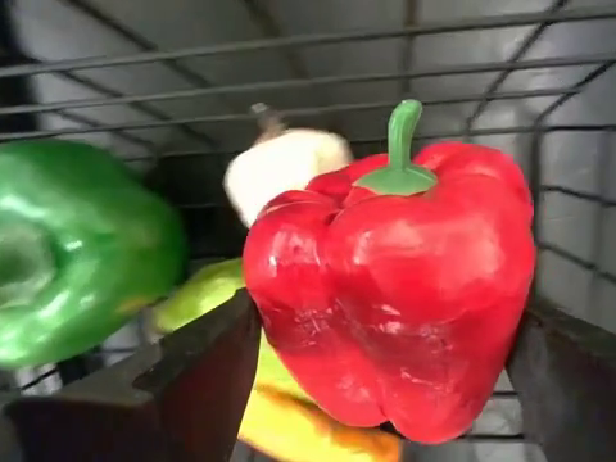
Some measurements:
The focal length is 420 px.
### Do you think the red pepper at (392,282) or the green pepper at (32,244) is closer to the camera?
Should be the red pepper.

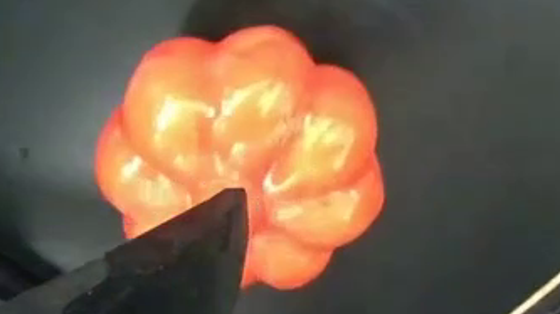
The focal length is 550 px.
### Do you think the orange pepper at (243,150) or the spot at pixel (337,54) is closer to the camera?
Should be the orange pepper at (243,150).

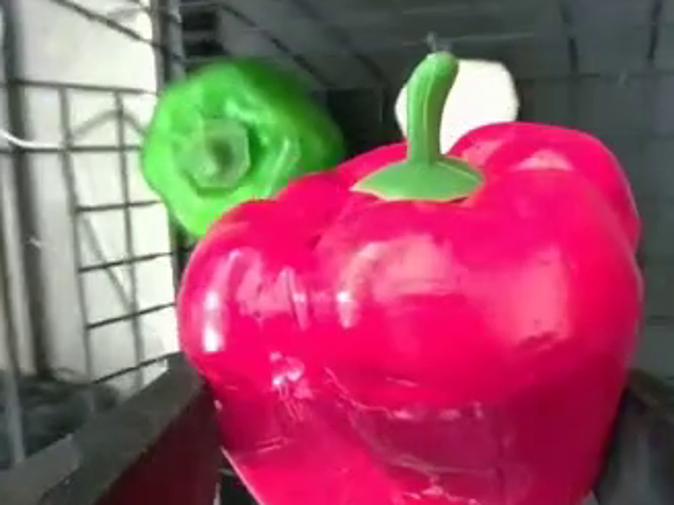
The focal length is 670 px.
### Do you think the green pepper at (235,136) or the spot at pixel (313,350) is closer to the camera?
Should be the spot at pixel (313,350).

